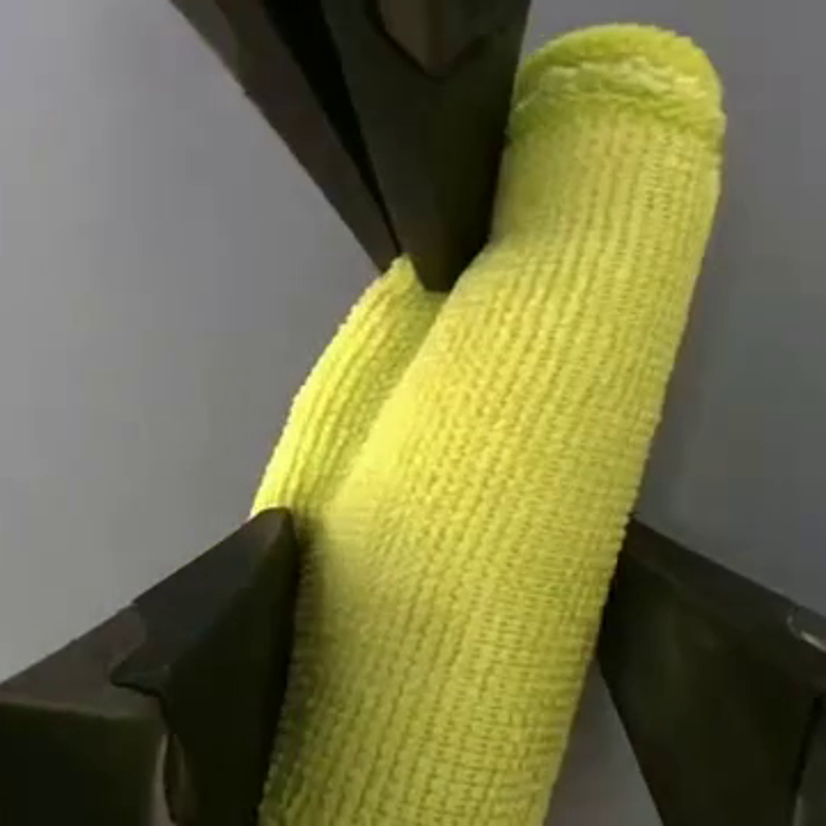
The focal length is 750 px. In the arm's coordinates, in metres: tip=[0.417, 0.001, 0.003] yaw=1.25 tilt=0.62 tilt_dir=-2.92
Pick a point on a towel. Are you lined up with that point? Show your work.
Towel: pixel (510, 437)
Where the gripper would land if lowered vertically: (435, 550)
Error right in the picture ≈ 0.015 m
Error up in the picture ≈ 0.013 m
Picture right, in the arm's axes = (cos(yaw), sin(yaw)) = (cos(1.25), sin(1.25)) = (0.315, 0.949)
Picture up, in the arm's axes = (-sin(yaw), cos(yaw)) = (-0.949, 0.315)
Move = error right * picture right + error up * picture up = 0.015 * (0.315, 0.949) + 0.013 * (-0.949, 0.315) = (-0.008, 0.018) m
New position = tip + move = (0.417, 0.001) + (-0.008, 0.018) = (0.409, 0.019) m
Distance to move = sqrt((-0.008)^2 + 0.018^2) = 0.01970 m
Lined up (within 0.02 m)? 0.01970 < 0.02, so yes
